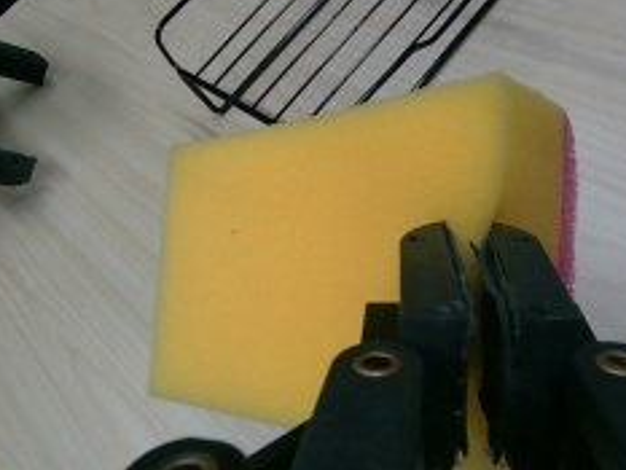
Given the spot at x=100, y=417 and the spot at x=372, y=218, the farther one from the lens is the spot at x=100, y=417.
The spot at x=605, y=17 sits 29.1 centimeters from the camera.
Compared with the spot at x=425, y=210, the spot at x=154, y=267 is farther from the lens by 22.4 centimeters.
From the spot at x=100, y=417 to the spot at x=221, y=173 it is 18.8 centimeters.
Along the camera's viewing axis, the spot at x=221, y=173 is 17.6 centimeters out.
